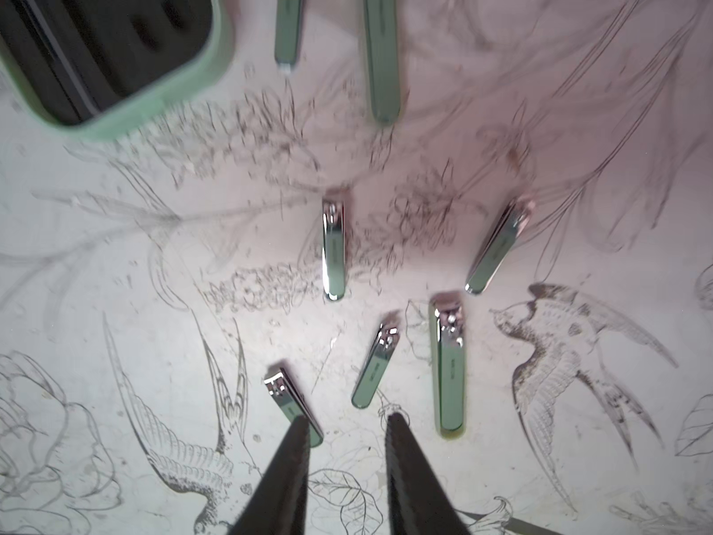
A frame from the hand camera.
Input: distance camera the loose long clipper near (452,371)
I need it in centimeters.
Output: 18 cm.
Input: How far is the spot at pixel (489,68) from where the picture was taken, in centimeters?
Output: 16 cm.
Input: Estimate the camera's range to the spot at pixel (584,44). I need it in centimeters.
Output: 16 cm.
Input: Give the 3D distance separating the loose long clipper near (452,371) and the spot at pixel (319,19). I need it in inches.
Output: 8 in.
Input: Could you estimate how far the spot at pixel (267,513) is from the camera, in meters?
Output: 0.06 m.
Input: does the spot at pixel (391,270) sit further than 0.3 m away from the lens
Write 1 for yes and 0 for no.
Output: 0
